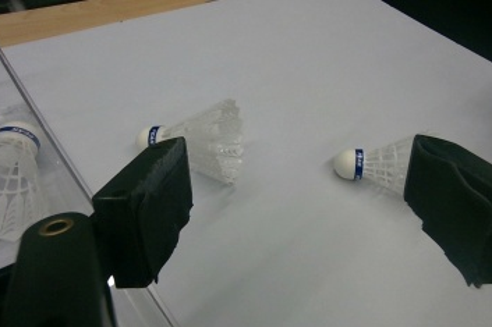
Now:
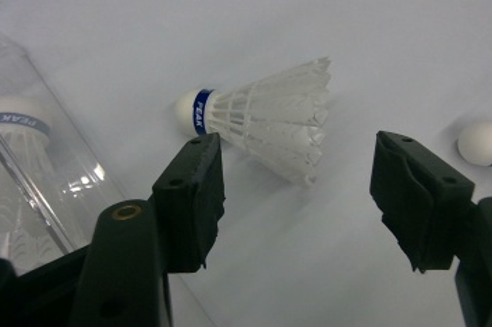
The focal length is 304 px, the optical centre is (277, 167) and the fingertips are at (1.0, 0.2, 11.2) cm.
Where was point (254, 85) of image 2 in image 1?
[186, 120]
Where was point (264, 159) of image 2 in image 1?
[201, 168]
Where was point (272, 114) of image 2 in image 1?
[201, 137]
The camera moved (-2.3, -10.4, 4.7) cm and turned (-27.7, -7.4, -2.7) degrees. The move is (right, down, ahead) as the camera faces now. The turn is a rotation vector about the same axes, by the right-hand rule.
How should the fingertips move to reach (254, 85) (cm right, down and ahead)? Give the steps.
Match in image 1: (186, 120)
Lens distortion: small
Without the rotation = (186, 120) rotated by (27.7, 7.4, 2.7) degrees = (219, -58)
Shift in y = -58 - 85 = -143 px
Pixels from centre = -58 - 167 = -225 px
Depth = (focal length * move down - pixels from centre * move ahead) / shift = (304 * (-10.4) - (-225) * 4.7) / (-143) = (-3161.6 - (-1057.5)) / (-143) = -2104.1 / (-143) = 14.7 cm
Right of the camera = (x - centre x) * depth / focal length = (254 - 277) * 14.7 / 304 = -1.1 cm
Down from the camera = (y - centre y) * depth / focal length = (85 - 167) * 14.7 / 304 = -4.0 cm
From the fingertips = (right, down, depth) - fingertips = (-1.1, -4.0, 14.7) - (1.0, 0.2, 11.2) = (-2.1, -4.2, 3.5) cm
Would closing now pinch that exact spot? no
